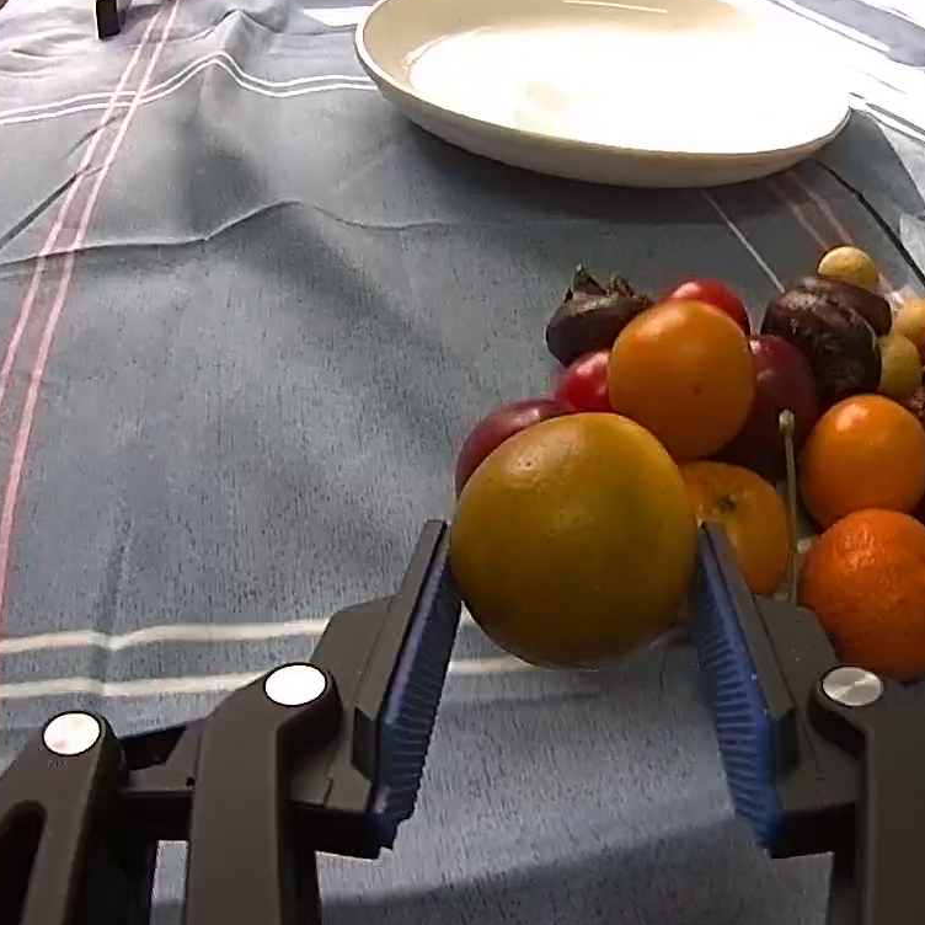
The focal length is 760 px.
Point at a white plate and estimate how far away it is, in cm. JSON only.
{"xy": [582, 74], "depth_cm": 39.8}
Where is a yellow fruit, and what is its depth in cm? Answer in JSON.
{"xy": [576, 524], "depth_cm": 10.1}
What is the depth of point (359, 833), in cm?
6.1
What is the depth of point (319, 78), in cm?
38.3
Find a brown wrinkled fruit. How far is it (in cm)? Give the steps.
Position in the image: (595, 308)
Opposite edges: (551, 351), (622, 278)
Span in pixels = √((622 − 551)² + (351 − 278)²) = 102 px
Real span ≈ 3.1 cm
Depth = focal length × real span ÷ span in pixels = 760 × 3.1 ÷ 102 = 23.1 cm
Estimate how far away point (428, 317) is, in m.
0.249
